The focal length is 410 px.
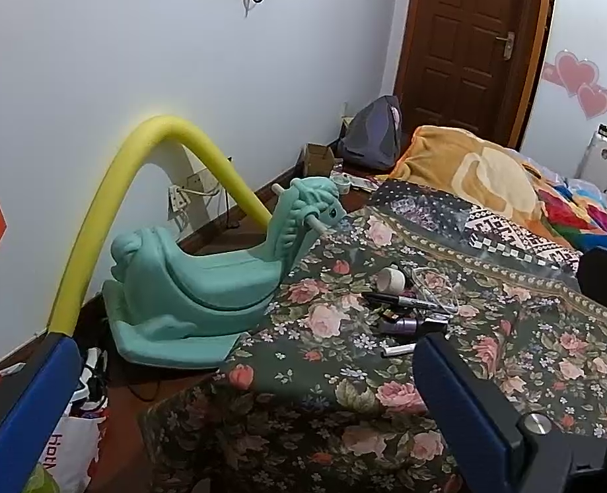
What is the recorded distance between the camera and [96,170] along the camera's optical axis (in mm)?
820

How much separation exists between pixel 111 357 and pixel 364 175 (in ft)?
5.163

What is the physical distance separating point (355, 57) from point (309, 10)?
75.4 cm

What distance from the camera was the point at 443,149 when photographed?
0.884 meters

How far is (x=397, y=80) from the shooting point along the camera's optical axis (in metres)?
2.822

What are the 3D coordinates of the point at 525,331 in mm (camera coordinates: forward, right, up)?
(555, 349, -134)

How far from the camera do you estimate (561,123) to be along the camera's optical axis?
6.242 ft

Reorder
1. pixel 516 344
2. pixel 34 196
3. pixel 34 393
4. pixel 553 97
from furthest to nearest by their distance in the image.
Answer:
pixel 553 97
pixel 34 196
pixel 516 344
pixel 34 393

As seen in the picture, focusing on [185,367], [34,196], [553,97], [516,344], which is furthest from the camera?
[553,97]

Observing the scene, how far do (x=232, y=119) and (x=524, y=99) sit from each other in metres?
1.699

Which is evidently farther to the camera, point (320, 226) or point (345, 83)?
point (345, 83)

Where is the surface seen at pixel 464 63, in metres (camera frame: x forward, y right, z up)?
(2.553, 1.206, 1.285)

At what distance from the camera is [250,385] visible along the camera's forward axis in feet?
1.272

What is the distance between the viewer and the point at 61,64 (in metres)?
0.619

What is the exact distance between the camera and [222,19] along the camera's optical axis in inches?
39.58

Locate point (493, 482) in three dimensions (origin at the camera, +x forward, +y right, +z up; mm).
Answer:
(72, 44, -52)

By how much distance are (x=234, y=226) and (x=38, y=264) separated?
805 mm

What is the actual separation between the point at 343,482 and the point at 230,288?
1.986 feet

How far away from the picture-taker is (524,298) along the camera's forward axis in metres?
0.610

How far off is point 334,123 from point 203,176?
1.200 m

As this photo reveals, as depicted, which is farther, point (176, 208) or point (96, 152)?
point (176, 208)

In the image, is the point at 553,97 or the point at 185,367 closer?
the point at 185,367

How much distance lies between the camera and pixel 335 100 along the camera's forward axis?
6.826 ft
